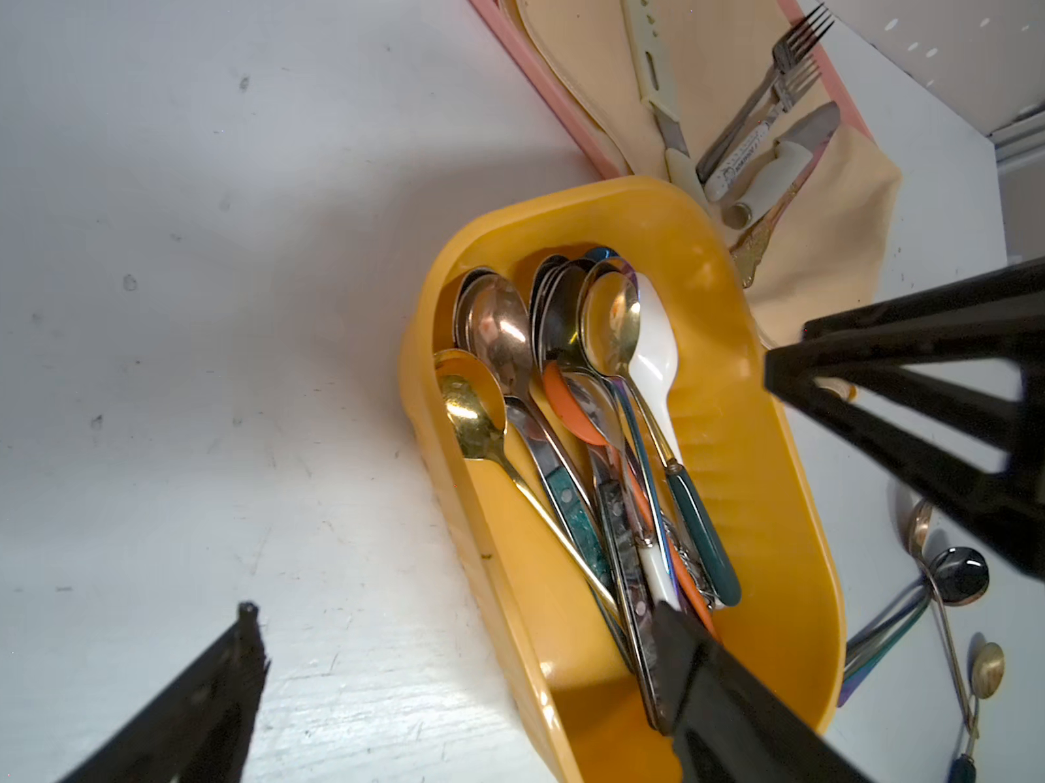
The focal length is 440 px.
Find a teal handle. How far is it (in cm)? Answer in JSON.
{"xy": [721, 575], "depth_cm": 24.0}
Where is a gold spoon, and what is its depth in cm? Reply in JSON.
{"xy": [464, 379], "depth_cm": 17.9}
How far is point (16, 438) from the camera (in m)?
0.146
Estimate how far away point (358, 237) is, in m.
0.201
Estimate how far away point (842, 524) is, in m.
0.335
